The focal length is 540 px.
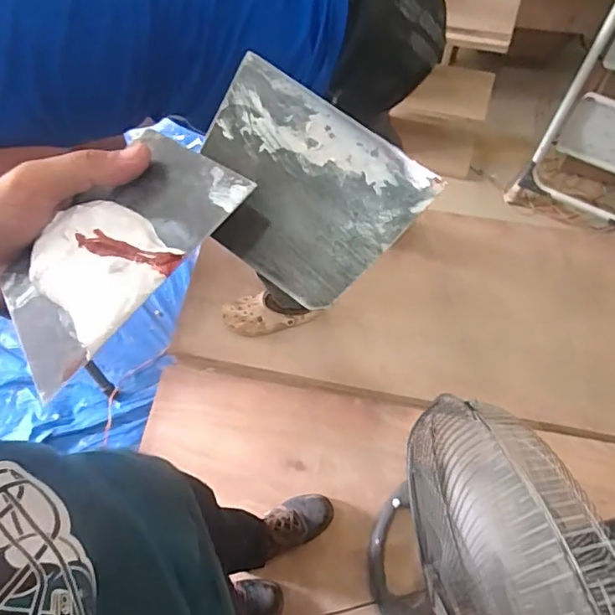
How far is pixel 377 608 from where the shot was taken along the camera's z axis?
50.32 inches

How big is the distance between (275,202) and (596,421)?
1379 millimetres

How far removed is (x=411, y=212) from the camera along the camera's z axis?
28.1 centimetres

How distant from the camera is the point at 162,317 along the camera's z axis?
69.51 inches

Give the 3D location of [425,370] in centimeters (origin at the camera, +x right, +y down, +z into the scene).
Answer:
(32.1, 17.3, 146.3)

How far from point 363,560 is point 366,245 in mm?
1230

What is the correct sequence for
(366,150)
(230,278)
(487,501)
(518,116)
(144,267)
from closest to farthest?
(144,267)
(366,150)
(487,501)
(230,278)
(518,116)

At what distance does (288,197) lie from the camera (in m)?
0.30

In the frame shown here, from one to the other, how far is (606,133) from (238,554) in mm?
1558

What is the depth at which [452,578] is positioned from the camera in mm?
605

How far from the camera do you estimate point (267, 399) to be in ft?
4.92

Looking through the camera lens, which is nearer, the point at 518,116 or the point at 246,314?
the point at 246,314

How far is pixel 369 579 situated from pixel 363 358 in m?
0.56

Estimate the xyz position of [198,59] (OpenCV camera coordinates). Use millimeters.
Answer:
(-128, -289, 625)

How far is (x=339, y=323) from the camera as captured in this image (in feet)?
5.16

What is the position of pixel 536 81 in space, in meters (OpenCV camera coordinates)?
(0.881, -0.868, 2.059)

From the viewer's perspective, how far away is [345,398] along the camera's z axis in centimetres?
147.7

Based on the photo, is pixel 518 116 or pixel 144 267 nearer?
pixel 144 267

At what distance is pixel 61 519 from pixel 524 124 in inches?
86.38

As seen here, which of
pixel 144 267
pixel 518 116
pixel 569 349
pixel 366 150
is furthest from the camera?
pixel 518 116

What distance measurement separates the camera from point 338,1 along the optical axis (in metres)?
0.65

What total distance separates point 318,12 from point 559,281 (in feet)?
3.64

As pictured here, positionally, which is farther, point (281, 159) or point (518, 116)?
point (518, 116)
